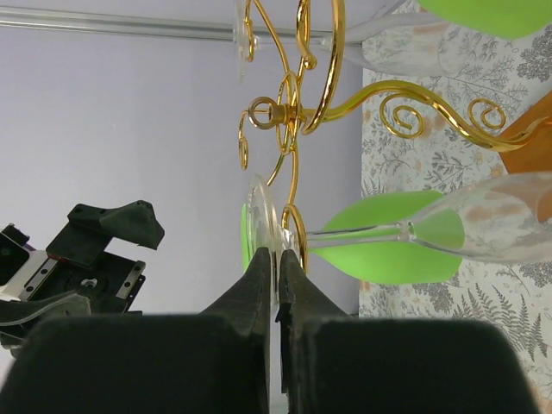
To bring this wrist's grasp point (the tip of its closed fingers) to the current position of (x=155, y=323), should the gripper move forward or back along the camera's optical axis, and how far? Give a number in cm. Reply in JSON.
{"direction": "back", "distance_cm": 11.6}

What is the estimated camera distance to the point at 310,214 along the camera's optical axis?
88.7 centimetres

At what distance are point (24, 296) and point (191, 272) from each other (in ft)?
1.757

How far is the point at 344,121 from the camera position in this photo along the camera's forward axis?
87.6 cm

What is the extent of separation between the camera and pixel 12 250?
0.327m

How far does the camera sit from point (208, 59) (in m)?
0.786

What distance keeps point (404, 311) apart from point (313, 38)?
0.659 meters

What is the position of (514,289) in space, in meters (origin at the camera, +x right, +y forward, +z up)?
(0.299, 0.423, -0.099)

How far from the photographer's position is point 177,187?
808 mm

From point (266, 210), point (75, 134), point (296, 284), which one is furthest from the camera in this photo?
point (75, 134)

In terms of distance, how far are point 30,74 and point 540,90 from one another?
2.978ft

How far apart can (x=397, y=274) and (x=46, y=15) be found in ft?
2.770

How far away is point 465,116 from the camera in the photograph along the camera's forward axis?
1.621 feet

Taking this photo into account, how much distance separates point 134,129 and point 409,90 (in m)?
0.673

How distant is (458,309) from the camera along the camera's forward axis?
1.711 feet

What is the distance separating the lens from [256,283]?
99mm

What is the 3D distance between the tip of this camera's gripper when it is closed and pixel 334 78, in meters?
0.075

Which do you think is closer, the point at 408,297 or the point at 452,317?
the point at 452,317

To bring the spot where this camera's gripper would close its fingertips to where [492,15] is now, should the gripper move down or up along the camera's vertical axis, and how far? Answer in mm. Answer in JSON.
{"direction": "up", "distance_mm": 138}

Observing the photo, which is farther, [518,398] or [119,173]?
[119,173]

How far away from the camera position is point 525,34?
0.695ft

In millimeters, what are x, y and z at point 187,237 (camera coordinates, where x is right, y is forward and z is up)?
(-224, 828, -65)

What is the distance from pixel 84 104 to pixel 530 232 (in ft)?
2.744

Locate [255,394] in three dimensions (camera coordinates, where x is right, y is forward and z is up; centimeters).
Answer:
(-0.4, 6.3, -3.4)

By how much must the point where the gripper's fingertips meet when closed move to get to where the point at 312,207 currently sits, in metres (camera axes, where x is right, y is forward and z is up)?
(0.089, 0.737, 0.028)

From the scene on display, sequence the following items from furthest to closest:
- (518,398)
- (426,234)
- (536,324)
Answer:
(536,324), (426,234), (518,398)
